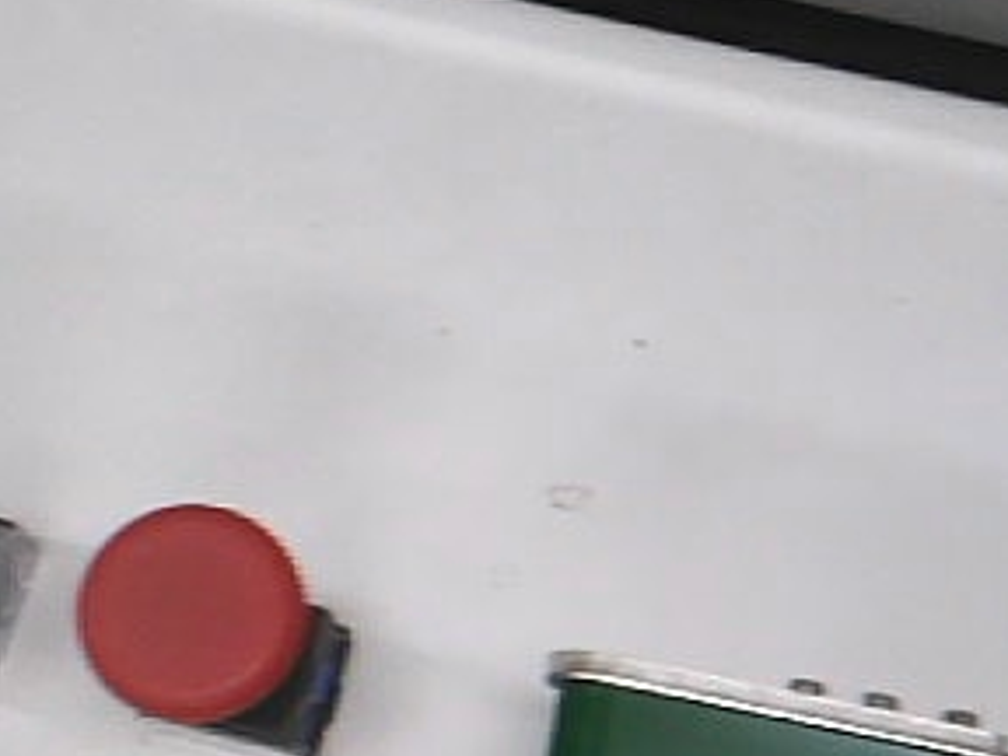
breadth of the red button @ (194,614) (cm): 3.6
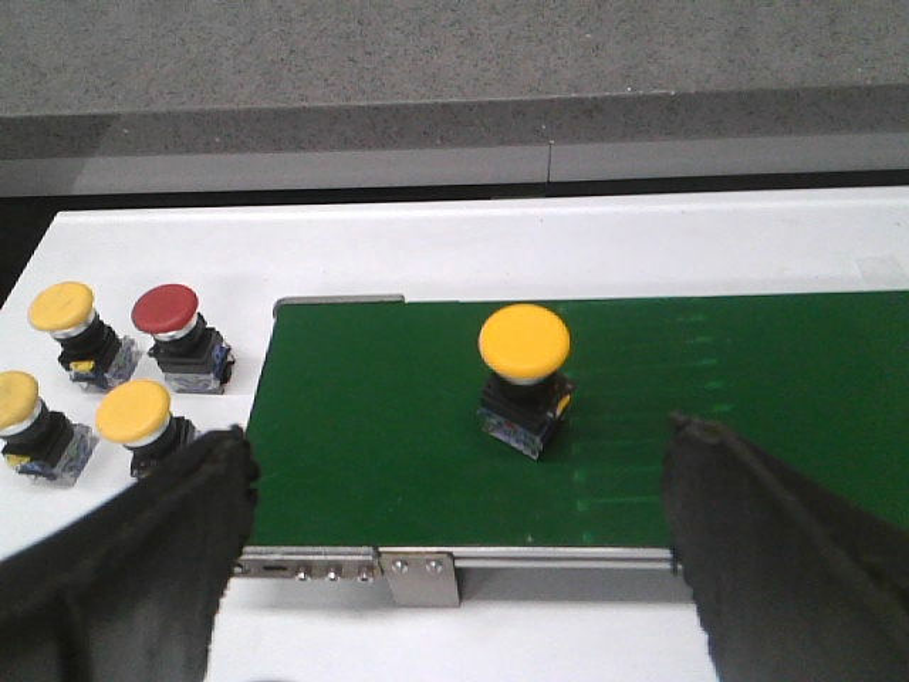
breadth of the yellow button @ (526,340) (cm): 3.9
